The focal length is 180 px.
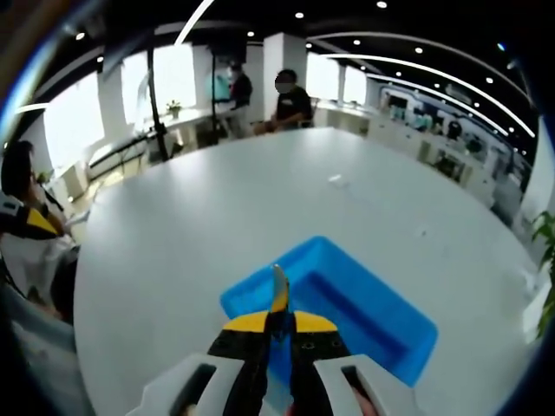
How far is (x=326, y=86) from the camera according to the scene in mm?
3387

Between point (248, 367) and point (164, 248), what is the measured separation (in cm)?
25.3

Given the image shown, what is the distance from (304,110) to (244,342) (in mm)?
1982

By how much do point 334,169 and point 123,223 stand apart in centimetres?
52.1

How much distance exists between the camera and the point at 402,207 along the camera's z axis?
0.34 meters

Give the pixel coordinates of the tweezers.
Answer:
(278, 291)

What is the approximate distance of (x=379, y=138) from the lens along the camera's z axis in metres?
1.87

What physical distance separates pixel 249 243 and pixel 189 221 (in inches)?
4.79

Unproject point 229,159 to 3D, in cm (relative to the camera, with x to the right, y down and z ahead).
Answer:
(-14.6, -17.7, 49.9)

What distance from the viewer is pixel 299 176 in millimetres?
419

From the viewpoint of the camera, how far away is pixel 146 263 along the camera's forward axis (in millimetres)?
214

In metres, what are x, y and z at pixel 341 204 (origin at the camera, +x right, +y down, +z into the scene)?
(0.117, -0.032, 0.336)

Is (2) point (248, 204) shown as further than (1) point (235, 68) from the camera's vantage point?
No

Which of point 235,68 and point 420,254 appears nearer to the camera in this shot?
point 420,254

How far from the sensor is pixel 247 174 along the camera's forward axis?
16.63 inches

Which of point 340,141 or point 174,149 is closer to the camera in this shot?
point 340,141

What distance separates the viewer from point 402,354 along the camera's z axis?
123 mm

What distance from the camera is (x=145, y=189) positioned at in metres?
0.38

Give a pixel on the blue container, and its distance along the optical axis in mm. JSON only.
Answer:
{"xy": [347, 308], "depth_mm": 175}
